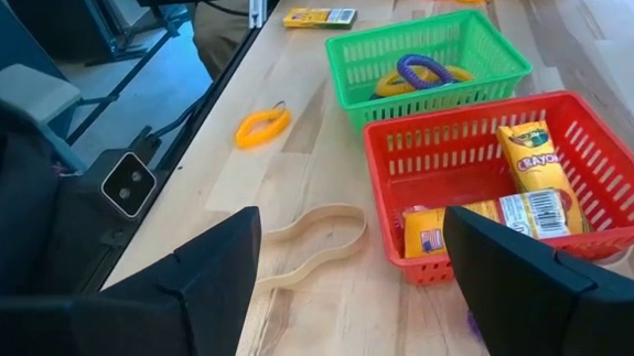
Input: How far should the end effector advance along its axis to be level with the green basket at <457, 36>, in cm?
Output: 28.3
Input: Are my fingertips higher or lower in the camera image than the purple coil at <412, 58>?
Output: lower
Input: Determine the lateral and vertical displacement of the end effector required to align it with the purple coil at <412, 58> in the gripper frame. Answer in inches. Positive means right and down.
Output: [2.7, -1.0]
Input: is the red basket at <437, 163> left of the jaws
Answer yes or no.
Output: no
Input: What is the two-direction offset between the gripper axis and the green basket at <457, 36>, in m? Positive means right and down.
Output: [0.121, -0.043]
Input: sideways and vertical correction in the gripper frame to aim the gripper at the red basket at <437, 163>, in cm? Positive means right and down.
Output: [7.7, 4.8]
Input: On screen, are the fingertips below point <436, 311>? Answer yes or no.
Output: no
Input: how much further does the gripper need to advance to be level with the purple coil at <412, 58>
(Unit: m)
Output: 0.241
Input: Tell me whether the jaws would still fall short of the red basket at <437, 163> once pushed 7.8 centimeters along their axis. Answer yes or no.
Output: yes
